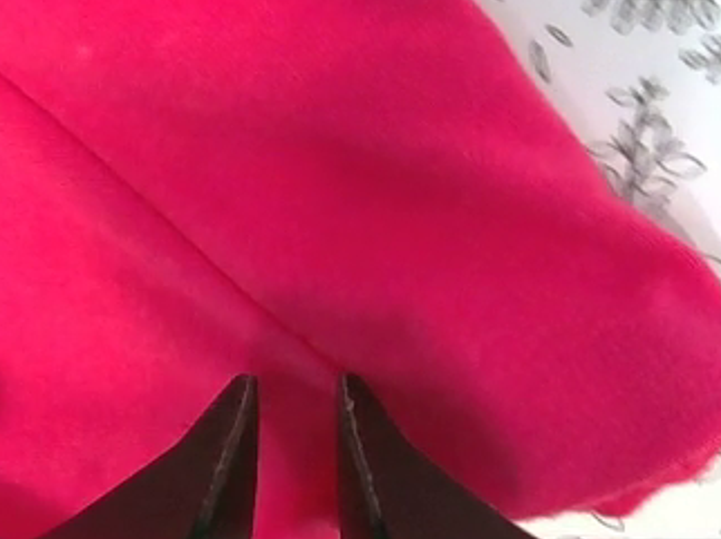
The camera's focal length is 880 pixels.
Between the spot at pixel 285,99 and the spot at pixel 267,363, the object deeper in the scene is the spot at pixel 267,363.
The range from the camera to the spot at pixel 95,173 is thirteen centimetres.
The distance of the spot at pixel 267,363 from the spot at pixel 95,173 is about four centimetres.
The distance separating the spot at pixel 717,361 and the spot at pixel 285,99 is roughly eight centimetres.
